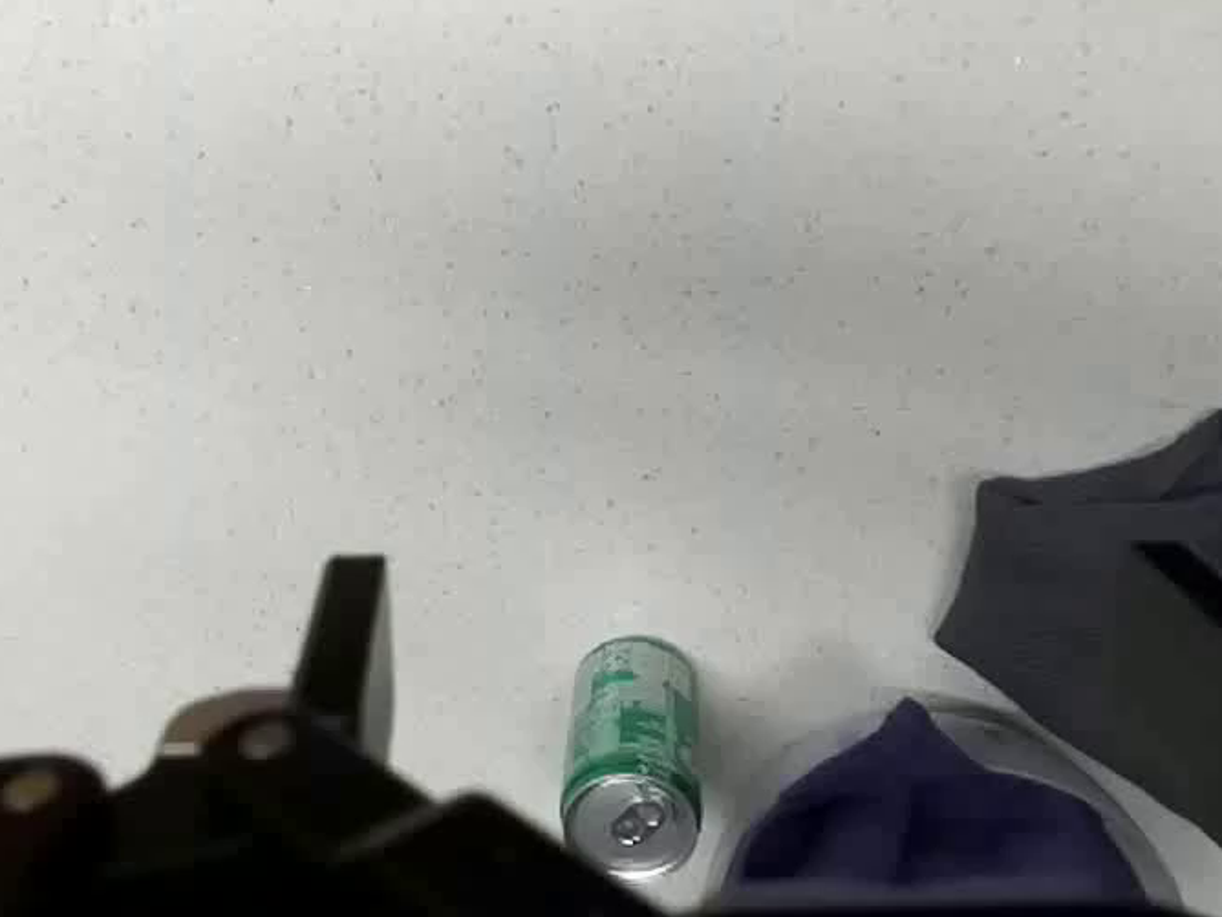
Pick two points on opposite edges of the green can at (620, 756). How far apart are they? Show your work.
Actual size ≈ 5.1 cm
Edges: (568, 756), (694, 756)
Apparent size = 694 − 568 = 126 px
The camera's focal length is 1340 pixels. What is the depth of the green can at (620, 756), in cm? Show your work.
Distance = focal length × actual size / apparent size = 1340 × 5.1 / 126 = 54.2 cm
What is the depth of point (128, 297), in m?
0.571
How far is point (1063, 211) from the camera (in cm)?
50.9
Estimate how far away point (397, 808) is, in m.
0.103
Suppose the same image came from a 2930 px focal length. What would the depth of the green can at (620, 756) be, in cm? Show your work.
Distance = focal length × actual size / apparent size = 2930 × 5.1 / 126 = 118.6 cm
